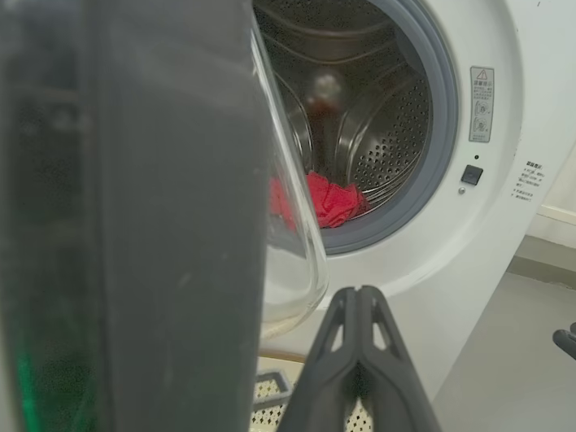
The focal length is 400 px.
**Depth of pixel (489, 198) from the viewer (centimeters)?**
46.5 centimeters or so.

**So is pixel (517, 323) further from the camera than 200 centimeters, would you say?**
no

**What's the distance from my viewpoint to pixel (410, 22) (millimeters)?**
Its depth is about 386 millimeters.

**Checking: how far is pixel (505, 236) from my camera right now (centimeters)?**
Roughly 46.6 centimeters.

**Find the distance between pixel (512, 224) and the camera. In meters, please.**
0.458 meters or so.

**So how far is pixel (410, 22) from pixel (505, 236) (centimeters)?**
About 27.6 centimeters, straight-line.

